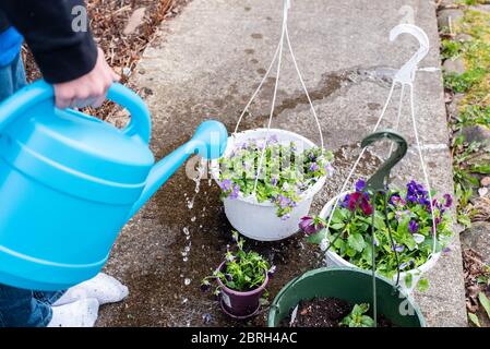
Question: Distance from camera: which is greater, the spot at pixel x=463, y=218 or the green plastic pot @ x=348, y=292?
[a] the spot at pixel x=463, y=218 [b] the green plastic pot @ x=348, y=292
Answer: a

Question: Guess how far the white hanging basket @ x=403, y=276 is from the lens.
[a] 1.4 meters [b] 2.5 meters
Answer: a

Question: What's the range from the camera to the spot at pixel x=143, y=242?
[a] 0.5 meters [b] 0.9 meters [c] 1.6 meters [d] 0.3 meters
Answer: c

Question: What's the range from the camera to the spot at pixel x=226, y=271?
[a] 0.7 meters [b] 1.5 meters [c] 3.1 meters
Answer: b

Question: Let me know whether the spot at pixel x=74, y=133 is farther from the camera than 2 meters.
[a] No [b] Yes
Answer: a

